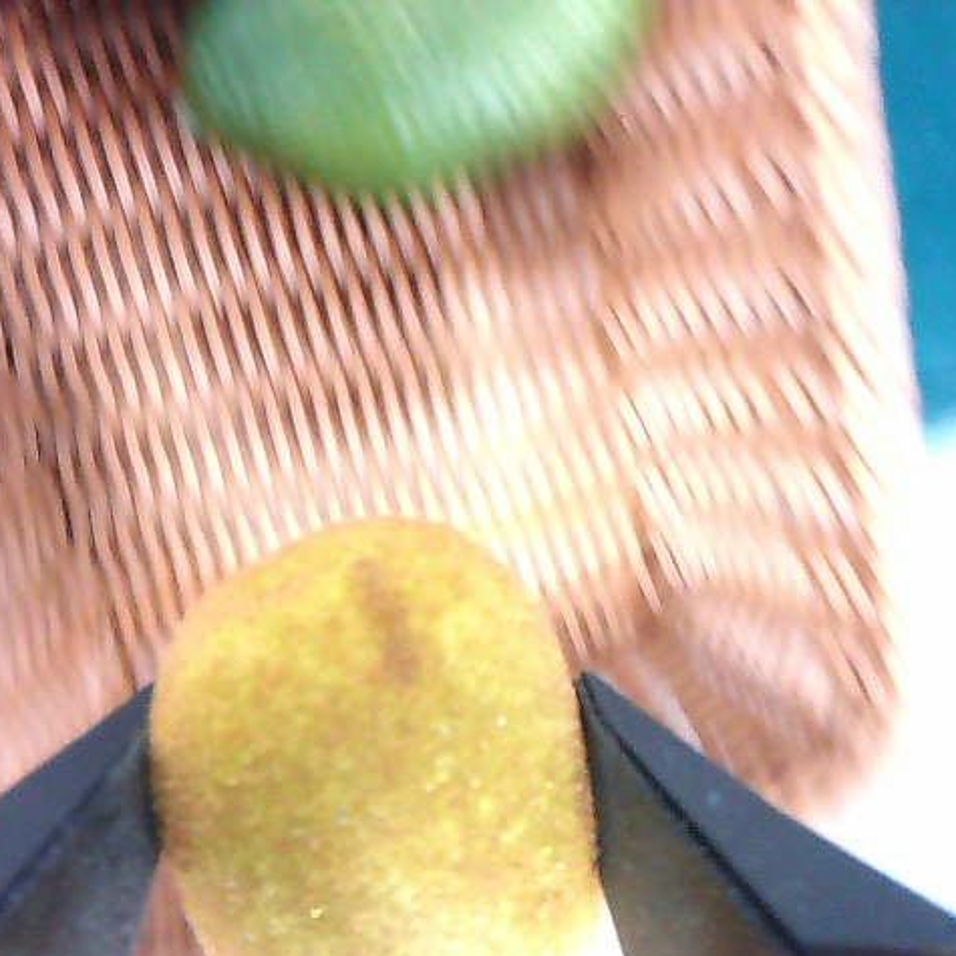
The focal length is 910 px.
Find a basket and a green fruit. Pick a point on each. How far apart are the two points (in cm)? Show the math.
Basket: pixel (323, 403), depth ≈ 21.4 cm
Green fruit: pixel (405, 79), depth ≈ 15.5 cm
Difference across the image ≈ 5.2 cm
Depth difference = 21.4 - 15.5 = 5.9 cm
Total distance = √(difference across the image² + depth difference²) = √(5.2² + 5.9²) = 7.9 cm
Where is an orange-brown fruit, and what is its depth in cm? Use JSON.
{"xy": [375, 757], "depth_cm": 9.0}
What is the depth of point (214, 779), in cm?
9.4
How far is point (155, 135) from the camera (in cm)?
19.9
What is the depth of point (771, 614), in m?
0.190
